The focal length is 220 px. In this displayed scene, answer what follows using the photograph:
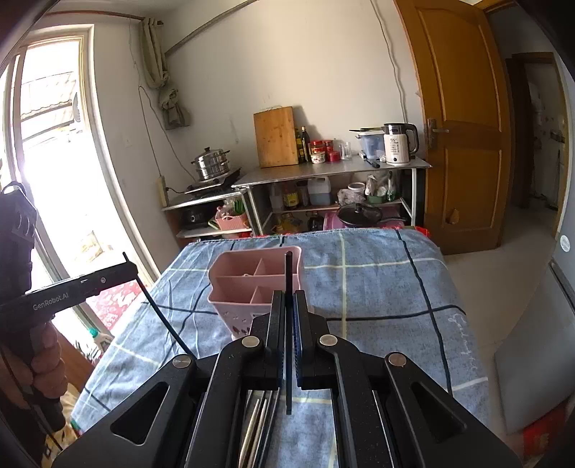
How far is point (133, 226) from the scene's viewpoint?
128.9cm

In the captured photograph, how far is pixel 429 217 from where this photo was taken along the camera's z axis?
4.157 ft

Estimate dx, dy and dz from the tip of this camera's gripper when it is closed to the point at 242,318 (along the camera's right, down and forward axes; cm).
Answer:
(-7.0, 8.5, 20.2)

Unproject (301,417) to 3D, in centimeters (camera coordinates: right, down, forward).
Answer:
(2.2, 23.9, 23.1)

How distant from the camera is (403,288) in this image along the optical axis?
388mm

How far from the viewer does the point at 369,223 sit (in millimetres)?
1267

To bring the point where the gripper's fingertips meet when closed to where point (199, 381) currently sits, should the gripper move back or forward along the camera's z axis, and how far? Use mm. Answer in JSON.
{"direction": "back", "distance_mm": 65}

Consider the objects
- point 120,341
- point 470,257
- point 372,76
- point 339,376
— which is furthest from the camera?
point 470,257

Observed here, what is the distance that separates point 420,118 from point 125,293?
3.031m

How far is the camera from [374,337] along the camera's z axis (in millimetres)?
319

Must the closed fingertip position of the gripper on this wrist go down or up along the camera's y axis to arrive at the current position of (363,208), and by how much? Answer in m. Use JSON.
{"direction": "up", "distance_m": 0.243}

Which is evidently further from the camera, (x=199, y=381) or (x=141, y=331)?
(x=141, y=331)

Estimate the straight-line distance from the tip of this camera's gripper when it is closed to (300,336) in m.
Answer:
0.047

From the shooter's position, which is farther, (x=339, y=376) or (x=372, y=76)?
(x=372, y=76)

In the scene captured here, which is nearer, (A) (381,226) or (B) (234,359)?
(B) (234,359)

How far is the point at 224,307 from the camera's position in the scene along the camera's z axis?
1.059 feet

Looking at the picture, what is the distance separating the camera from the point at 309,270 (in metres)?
0.511

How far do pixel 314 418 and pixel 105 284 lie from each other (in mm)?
292

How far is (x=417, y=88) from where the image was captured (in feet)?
3.630

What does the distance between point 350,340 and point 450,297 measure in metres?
0.217

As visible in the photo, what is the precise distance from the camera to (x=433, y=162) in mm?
1073

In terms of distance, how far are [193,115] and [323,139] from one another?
3.646 ft

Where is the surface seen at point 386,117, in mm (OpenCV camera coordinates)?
(725, -895, 1294)

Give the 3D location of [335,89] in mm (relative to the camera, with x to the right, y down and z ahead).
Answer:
(356, -1081, 1278)

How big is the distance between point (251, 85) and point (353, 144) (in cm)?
89.7

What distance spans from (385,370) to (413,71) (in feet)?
6.042

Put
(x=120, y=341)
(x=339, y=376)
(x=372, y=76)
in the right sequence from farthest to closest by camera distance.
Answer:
1. (x=372, y=76)
2. (x=120, y=341)
3. (x=339, y=376)
